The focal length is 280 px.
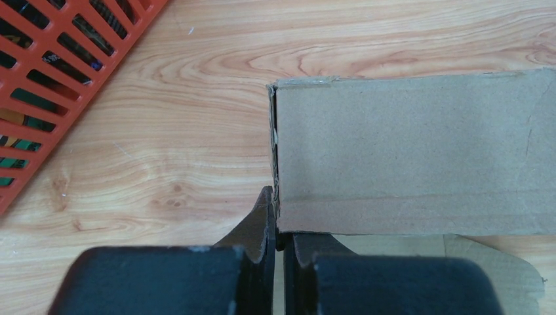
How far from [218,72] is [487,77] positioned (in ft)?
0.581

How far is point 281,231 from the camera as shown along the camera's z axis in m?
0.089

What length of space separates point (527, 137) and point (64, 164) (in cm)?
27.7

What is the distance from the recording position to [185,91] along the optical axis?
220 mm

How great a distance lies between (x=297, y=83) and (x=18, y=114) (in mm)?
184

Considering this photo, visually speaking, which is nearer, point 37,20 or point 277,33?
point 37,20

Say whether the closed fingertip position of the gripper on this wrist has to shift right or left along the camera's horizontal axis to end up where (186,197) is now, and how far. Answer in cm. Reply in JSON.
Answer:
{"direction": "left", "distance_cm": 6.8}

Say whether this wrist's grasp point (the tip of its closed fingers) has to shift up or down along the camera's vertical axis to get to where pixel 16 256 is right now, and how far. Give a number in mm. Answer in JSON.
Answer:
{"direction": "down", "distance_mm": 52}

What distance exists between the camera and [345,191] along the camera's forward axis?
9.4 cm

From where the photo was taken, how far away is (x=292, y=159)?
9.9 centimetres

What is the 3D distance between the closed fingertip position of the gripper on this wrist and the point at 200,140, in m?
0.092

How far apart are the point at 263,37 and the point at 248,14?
0.084 ft

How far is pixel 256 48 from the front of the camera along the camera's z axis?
8.79 inches

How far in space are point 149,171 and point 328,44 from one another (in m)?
0.167

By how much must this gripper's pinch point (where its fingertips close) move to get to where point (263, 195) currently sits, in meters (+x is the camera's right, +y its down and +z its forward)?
(-0.007, -0.001, -0.018)

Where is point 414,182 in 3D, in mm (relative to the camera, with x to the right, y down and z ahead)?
(43, 7, 93)

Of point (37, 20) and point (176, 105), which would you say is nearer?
point (37, 20)

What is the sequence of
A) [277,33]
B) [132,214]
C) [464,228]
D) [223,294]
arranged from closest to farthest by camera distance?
[223,294]
[464,228]
[132,214]
[277,33]

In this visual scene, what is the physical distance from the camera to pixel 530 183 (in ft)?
0.294

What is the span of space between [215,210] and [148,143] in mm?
74

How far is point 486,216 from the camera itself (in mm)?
87

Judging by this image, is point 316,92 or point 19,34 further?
point 19,34

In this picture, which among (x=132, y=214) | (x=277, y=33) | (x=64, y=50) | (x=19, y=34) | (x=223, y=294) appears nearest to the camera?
(x=223, y=294)

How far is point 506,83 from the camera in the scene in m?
0.101

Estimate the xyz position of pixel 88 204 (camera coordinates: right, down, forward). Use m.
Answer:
(-0.143, 0.033, 0.207)

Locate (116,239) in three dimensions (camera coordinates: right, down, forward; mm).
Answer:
(-119, 56, 201)

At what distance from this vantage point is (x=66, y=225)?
205mm
